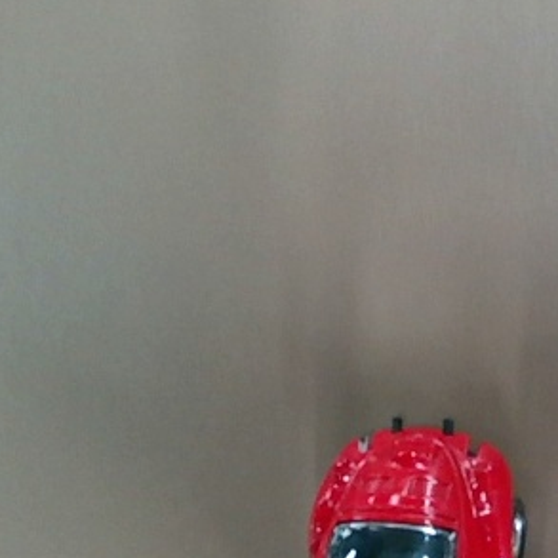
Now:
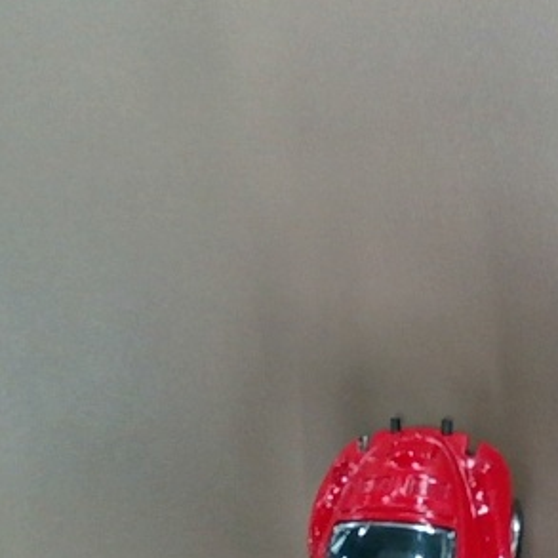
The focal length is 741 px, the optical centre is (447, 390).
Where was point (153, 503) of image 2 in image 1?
[147, 376]
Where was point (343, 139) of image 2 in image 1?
out of view
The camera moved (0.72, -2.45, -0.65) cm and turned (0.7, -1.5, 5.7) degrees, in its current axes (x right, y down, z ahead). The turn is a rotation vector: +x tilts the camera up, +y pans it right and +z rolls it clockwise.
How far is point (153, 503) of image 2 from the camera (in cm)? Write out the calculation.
In image 1: (147, 376)
Lens distortion: small
With the camera's turn undone = (147, 376) rotated by (-0.7, 1.5, -5.7) degrees = (170, 414)
Shift in y = 414 - 503 = -89 px
Pixels from centre = 414 - 390 = 24 px
Depth = (focal length · move down - pixels from centre · move ahead) / shift = (741 · (-2.45) - 24 · (-0.65)) / (-89) = (-1815.45 - (-15.6)) / (-89) = -1799.85 / (-89) = 20.2 cm
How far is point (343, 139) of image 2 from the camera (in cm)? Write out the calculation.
In image 1: out of view, so can't triangulate
Depth ≈ 16.8 cm
